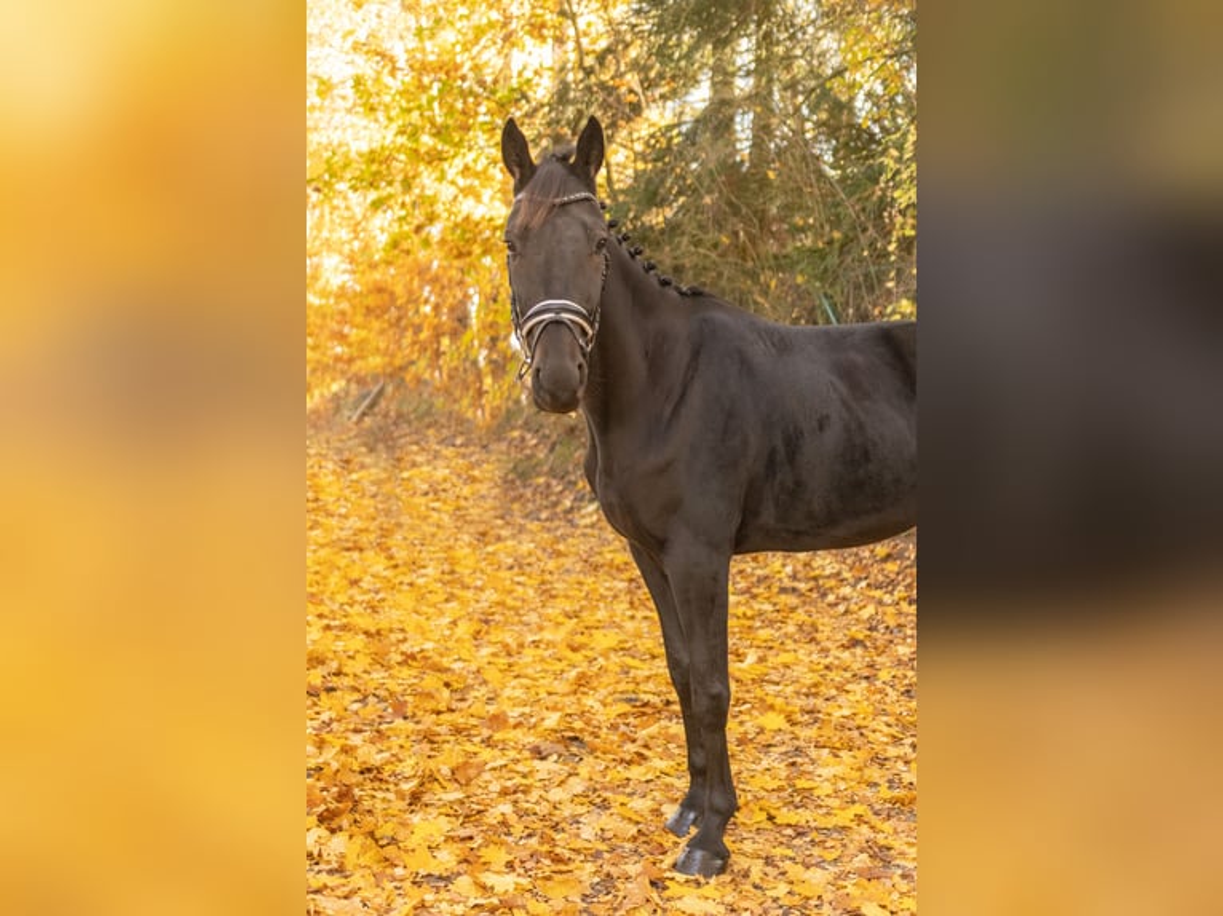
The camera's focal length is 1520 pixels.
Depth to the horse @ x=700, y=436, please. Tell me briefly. The estimated depth of the horse @ x=700, y=436 from the camera is 3.98 m.
